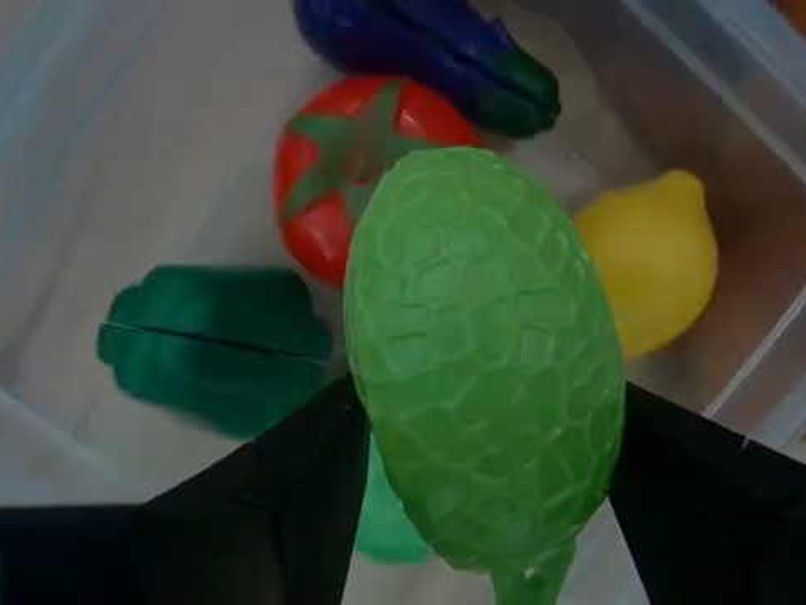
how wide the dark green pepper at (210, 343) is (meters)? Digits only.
0.054
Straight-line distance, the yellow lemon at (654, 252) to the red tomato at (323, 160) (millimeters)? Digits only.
83
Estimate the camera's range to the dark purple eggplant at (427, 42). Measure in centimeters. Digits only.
13.1
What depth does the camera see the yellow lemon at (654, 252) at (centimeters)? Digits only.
13.5
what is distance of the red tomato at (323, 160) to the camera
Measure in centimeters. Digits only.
11.9
